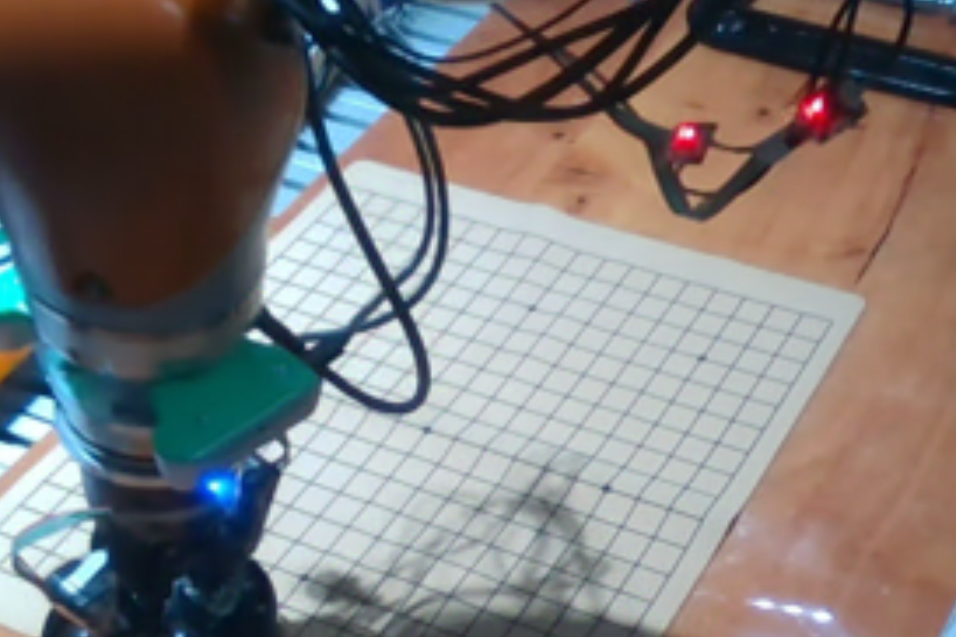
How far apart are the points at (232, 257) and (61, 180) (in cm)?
8.2
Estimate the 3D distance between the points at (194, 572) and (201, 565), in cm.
1.1
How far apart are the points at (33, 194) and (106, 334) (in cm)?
7.8
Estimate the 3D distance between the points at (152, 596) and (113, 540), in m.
0.050
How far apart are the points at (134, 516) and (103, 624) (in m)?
0.075
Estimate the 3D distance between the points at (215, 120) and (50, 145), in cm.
5.9
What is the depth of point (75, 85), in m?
0.566
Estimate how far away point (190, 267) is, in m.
0.649
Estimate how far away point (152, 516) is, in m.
0.781
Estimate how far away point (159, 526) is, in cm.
78.7
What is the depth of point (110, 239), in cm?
62.2
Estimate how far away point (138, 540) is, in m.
0.808
